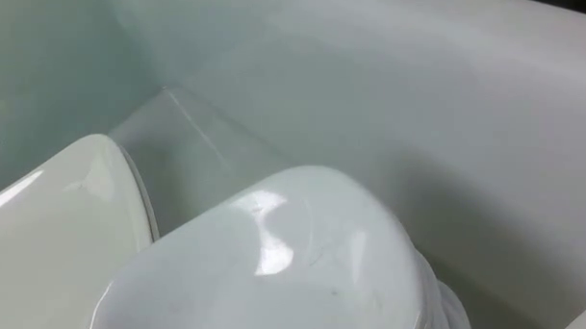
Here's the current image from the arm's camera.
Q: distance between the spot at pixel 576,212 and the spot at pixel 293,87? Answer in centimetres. roughly 16.9 cm
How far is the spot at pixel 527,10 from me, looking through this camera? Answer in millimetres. roughly 257 mm
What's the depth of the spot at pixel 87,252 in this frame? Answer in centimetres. roughly 49.2 cm
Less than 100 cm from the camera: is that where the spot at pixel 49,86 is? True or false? true
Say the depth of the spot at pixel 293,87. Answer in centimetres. roughly 40.9 cm
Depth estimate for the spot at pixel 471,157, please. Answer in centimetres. roughly 30.5 cm
